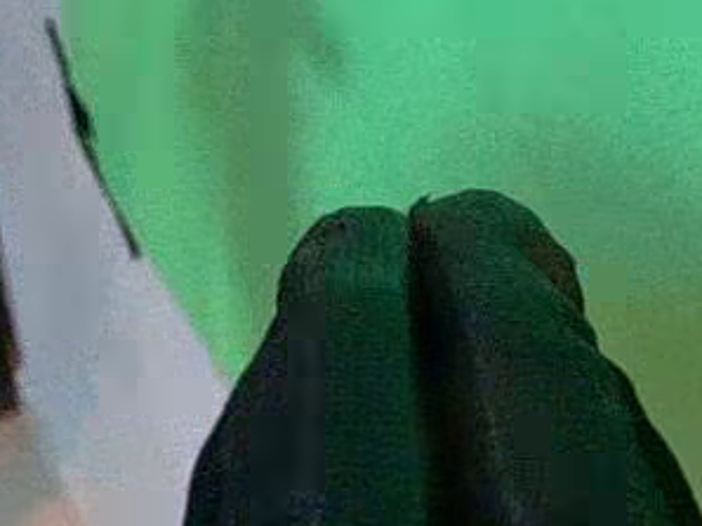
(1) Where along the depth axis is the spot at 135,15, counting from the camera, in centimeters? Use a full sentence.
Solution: The spot at 135,15 is at a depth of 32.5 cm.
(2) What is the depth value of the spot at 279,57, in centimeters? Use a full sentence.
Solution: In this image, the depth of the spot at 279,57 is roughly 24.2 cm.
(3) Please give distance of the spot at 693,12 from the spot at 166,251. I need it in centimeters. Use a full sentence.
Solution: A straight line from the spot at 693,12 to the spot at 166,251 would be 27.8 cm long.
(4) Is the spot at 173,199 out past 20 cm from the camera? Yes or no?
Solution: Yes
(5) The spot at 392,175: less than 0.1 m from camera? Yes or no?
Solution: No
